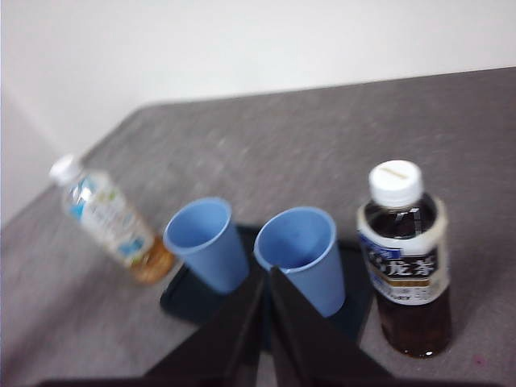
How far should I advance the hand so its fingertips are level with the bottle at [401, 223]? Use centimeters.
Around 12cm

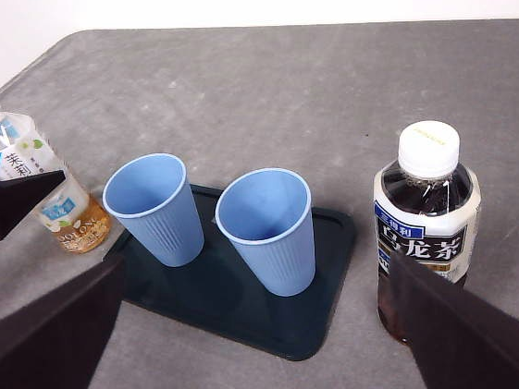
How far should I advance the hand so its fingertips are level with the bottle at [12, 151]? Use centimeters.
Around 26cm

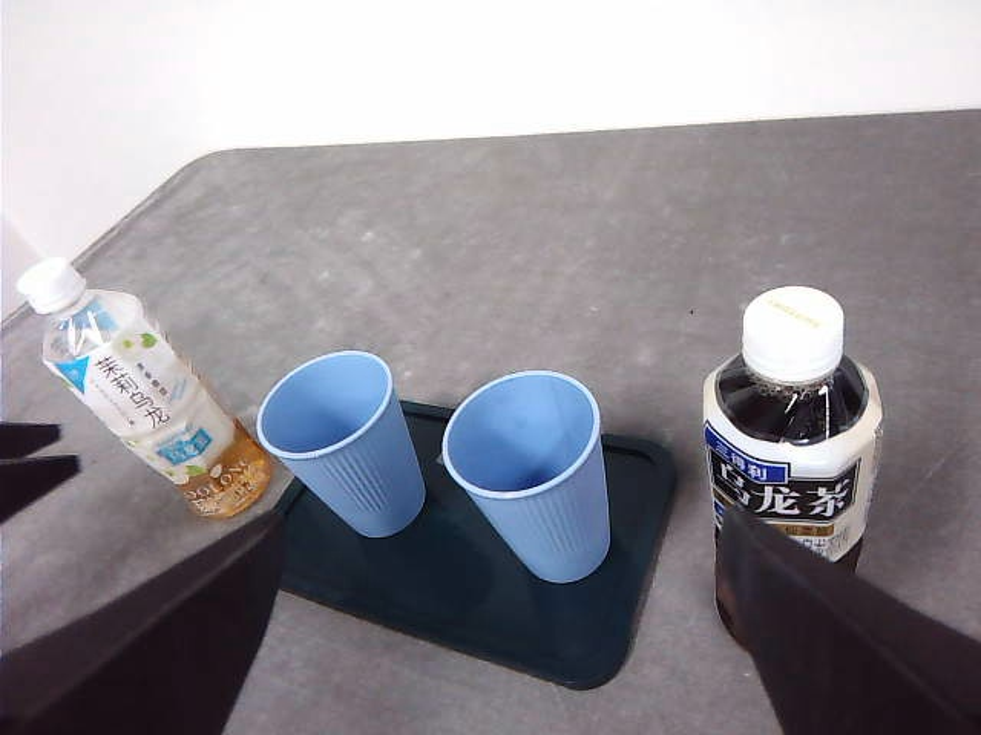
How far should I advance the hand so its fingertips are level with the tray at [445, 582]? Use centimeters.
Around 24cm

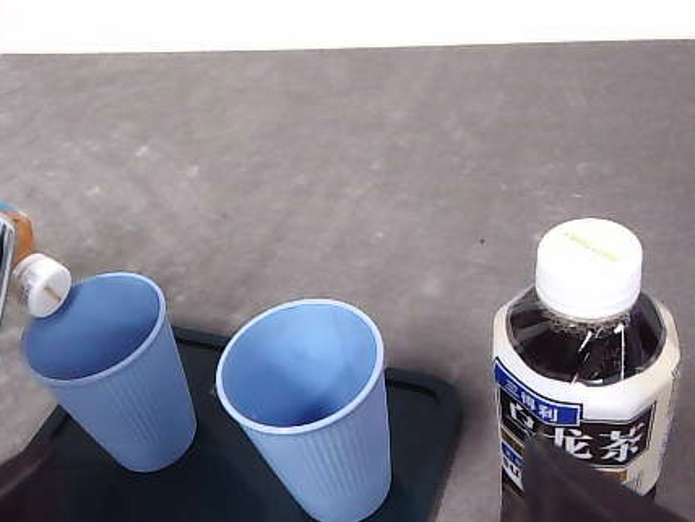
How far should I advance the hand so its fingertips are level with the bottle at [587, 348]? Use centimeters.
Around 11cm

